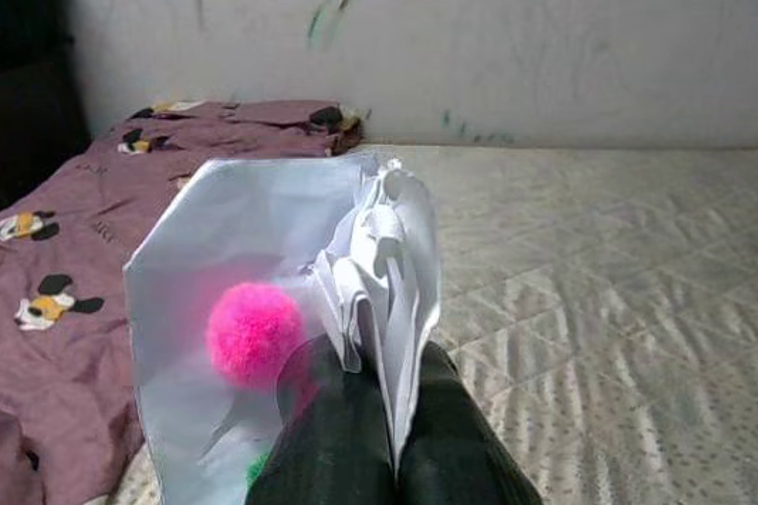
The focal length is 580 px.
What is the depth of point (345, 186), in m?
0.12
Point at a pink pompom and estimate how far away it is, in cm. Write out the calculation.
Pixel: (251, 331)
Endpoints: (223, 373), (281, 289)
Apparent size = sqrt((281 - 223)**2 + (373 - 289)**2) = 102 px
Physical size ~ 2.0 cm
Depth = focal length * physical size / apparent size = 580 * 2.0 / 102 = 11.4 cm
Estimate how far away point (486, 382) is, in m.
0.67
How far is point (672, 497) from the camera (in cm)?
52.6
